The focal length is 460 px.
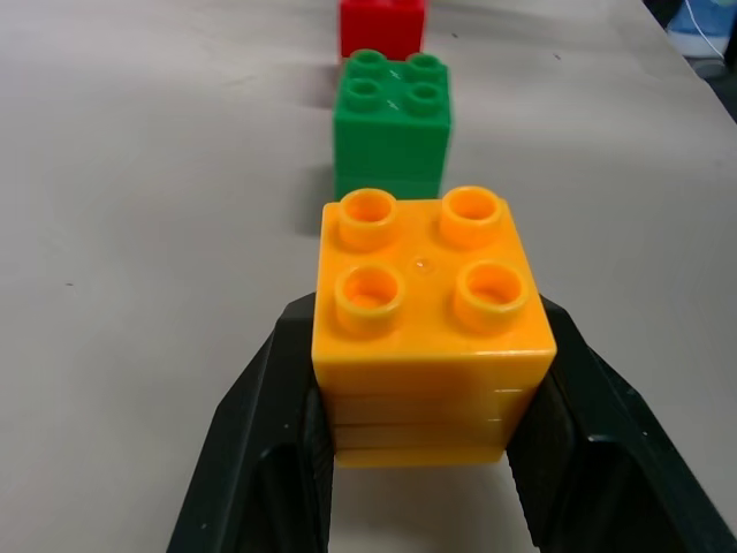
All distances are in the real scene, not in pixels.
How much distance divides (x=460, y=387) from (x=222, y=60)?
18.7 centimetres

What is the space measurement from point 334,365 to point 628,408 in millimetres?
40

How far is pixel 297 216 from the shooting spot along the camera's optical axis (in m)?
0.14

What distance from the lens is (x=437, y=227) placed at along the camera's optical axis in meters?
0.08

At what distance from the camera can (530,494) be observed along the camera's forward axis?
71 millimetres

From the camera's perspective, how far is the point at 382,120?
11.7cm

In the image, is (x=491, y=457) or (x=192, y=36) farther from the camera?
(x=192, y=36)

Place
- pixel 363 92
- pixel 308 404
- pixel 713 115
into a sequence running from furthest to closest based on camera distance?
pixel 713 115 > pixel 363 92 > pixel 308 404

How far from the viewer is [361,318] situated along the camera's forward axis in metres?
0.06

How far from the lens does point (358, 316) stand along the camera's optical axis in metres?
0.06

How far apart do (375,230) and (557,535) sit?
5.2 centimetres

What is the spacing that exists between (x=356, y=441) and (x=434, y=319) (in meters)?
0.03

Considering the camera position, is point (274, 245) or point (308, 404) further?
point (274, 245)

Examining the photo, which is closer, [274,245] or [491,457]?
[491,457]

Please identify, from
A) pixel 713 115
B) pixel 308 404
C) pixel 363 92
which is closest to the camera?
pixel 308 404

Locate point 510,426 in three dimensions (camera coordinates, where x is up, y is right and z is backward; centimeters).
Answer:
(-2.4, 2.3, -7.3)

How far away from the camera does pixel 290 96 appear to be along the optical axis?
0.18 metres

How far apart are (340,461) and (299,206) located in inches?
3.20

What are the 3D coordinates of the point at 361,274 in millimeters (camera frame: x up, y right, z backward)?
(0, -1, -67)

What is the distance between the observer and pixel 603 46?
8.76 inches

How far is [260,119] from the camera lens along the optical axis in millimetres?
169

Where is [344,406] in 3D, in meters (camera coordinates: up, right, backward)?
(-0.019, -0.004, -0.069)

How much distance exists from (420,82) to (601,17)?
0.18m
